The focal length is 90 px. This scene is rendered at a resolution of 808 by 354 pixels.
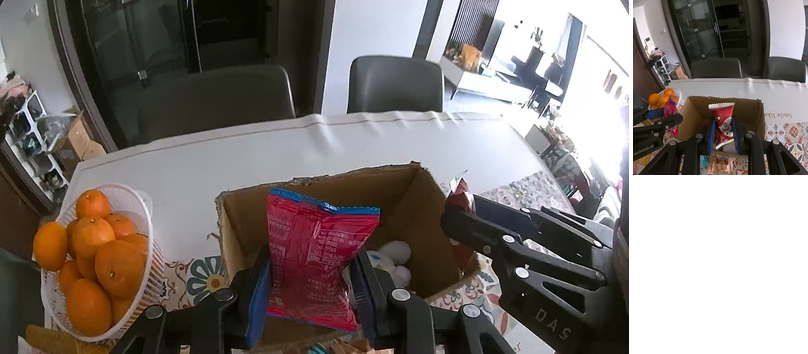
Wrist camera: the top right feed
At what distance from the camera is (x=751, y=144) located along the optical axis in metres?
0.058

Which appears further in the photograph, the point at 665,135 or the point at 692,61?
the point at 692,61

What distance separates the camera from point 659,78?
167.4cm

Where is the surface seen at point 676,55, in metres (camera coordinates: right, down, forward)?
(-0.865, -0.640, 1.514)

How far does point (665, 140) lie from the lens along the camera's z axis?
1.057ft

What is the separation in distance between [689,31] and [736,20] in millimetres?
2077

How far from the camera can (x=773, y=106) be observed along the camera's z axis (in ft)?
1.187

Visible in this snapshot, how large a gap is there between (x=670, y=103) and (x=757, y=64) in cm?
165.7

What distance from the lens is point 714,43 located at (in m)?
1.338

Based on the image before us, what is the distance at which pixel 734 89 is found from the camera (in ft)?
1.631

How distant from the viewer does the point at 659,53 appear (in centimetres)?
140.1

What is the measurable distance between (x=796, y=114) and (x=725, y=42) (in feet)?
10.167

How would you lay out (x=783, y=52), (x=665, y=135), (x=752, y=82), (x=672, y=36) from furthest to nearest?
1. (x=672, y=36)
2. (x=783, y=52)
3. (x=752, y=82)
4. (x=665, y=135)

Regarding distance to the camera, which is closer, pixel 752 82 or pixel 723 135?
pixel 723 135

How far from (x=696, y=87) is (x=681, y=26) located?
4.446 feet

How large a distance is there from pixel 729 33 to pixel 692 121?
122.12 inches

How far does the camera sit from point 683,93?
0.562 metres

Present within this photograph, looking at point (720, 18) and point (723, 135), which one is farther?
point (720, 18)

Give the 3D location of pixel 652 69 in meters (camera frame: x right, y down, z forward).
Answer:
(-1.445, -0.408, 1.455)

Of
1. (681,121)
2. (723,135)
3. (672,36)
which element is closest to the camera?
(723,135)

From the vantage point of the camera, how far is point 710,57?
1.544 meters

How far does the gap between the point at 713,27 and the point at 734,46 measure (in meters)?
1.934

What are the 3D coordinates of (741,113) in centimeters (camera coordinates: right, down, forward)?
(6.9, 8.5, 27.8)
